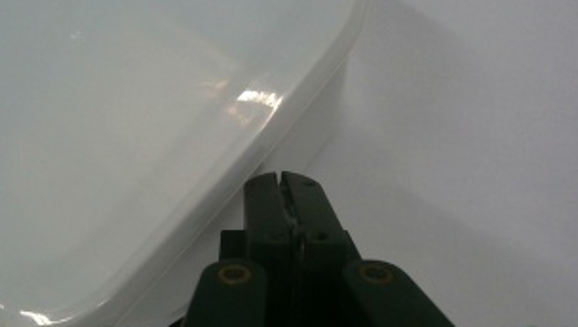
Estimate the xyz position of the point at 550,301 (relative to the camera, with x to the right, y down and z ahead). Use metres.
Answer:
(0.079, 0.042, 0.133)

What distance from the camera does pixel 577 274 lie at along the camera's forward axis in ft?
0.442

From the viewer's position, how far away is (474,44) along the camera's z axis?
0.538ft

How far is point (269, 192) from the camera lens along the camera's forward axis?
115mm

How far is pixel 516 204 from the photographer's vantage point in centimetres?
14.3

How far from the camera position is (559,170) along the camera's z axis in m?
0.146

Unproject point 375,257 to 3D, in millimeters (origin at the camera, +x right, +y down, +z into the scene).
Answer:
(29, 32, 142)

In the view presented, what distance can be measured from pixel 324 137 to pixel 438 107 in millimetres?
42

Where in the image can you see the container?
[90, 135]

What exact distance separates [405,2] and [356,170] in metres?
0.073

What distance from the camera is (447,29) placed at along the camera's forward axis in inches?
6.59

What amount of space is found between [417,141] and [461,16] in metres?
0.054

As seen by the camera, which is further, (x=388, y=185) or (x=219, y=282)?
(x=388, y=185)

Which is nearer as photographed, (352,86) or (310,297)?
(310,297)

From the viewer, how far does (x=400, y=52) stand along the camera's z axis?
0.166 m

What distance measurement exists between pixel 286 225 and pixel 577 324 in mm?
101

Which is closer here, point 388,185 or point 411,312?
point 411,312

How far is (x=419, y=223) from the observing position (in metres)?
0.144
